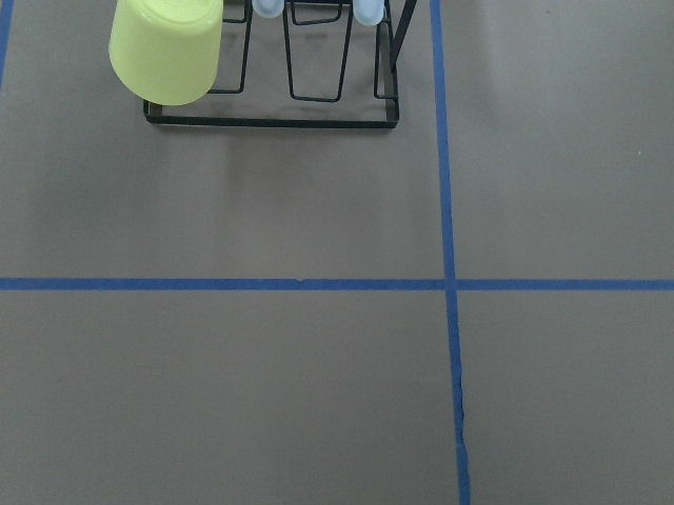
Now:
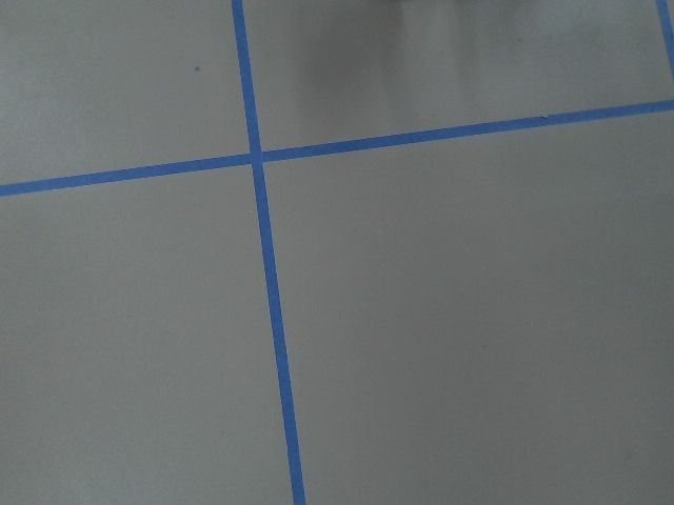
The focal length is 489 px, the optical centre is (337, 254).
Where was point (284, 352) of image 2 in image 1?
out of view
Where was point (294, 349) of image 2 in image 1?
out of view
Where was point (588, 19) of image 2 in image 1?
[364, 182]
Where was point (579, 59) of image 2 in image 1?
[347, 223]
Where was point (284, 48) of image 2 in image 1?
[28, 167]
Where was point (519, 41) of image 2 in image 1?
[287, 195]
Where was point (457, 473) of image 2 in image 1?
out of view
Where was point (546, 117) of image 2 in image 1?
[299, 280]
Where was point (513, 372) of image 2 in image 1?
out of view
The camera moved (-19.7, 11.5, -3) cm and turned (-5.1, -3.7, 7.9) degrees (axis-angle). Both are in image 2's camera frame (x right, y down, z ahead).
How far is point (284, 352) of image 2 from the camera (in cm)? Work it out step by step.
Match in image 1: out of view, so can't triangulate
Estimated depth ≈ 42.5 cm
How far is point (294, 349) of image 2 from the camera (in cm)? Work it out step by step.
Match in image 1: out of view, so can't triangulate
Estimated depth ≈ 42.6 cm
